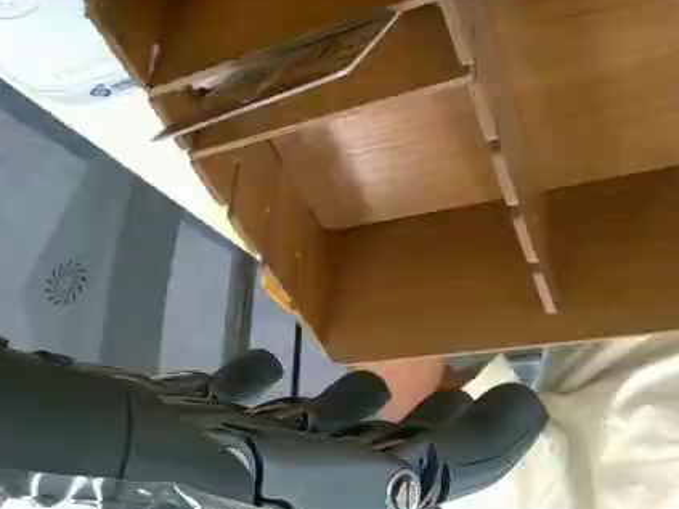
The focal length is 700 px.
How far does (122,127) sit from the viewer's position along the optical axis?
0.368 m

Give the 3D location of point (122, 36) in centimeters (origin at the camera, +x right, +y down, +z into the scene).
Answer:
(-6.5, -6.5, 20.5)

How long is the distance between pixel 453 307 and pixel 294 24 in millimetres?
126

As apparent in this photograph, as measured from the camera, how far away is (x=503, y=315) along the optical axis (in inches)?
10.13

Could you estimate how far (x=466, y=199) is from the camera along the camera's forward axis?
0.280 m

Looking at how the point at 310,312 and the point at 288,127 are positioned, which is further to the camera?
the point at 310,312

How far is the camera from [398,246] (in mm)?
290

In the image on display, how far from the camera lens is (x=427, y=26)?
199mm

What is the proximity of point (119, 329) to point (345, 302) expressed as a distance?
1096mm

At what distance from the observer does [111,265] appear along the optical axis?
4.288 feet

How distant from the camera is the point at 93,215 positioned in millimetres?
1372

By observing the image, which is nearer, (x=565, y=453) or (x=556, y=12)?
(x=556, y=12)

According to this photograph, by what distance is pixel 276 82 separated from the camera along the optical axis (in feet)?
0.633

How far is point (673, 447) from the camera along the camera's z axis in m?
0.654

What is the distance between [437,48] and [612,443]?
1.887 ft

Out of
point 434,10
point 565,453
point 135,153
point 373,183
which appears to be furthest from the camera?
point 565,453

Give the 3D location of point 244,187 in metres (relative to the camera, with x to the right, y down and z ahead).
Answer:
(-0.035, -0.025, 0.256)

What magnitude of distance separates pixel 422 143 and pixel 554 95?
0.167 ft

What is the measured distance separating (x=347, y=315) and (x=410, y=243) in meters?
0.040

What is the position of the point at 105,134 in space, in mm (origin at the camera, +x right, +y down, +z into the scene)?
(-127, -65, 374)

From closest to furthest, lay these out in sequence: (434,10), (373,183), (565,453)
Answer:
1. (434,10)
2. (373,183)
3. (565,453)

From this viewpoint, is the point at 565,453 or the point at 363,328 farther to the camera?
the point at 565,453

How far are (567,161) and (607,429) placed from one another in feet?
1.599
